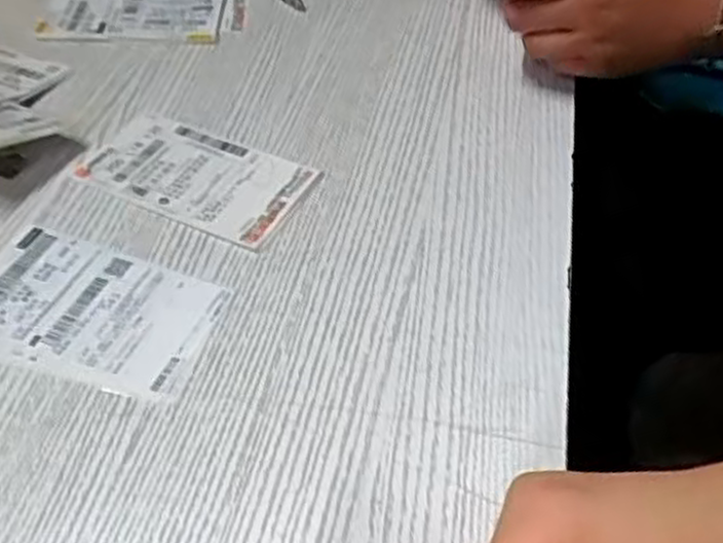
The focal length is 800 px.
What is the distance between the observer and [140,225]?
45.1cm

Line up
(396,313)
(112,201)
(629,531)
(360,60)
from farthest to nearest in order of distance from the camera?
(360,60)
(112,201)
(396,313)
(629,531)

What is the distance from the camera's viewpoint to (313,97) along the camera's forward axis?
54.0cm

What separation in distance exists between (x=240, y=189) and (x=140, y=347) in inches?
4.77

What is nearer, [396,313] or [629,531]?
[629,531]

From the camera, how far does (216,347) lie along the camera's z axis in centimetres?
39.8

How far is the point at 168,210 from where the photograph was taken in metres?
0.46

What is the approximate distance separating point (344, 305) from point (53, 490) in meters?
0.16

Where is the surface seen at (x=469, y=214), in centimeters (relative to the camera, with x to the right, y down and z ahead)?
(6.4, -3.3, 46.9)

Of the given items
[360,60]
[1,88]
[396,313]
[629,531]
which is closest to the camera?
[629,531]

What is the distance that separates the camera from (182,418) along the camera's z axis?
37.1cm

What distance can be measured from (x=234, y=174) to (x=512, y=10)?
212 mm

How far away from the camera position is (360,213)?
46.7 centimetres

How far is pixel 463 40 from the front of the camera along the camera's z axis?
61.1cm

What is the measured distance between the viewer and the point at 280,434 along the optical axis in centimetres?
36.7

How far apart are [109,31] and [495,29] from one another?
293mm

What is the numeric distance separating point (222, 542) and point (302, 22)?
0.40 meters

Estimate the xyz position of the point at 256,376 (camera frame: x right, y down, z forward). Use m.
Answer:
(-0.050, 0.050, 0.388)

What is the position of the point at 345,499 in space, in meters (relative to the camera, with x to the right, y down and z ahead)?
(-0.007, 0.097, 0.348)

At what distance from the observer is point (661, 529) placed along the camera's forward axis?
0.812 feet

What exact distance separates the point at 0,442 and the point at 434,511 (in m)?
0.19

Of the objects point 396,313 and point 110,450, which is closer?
point 110,450

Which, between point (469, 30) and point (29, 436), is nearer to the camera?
point (29, 436)
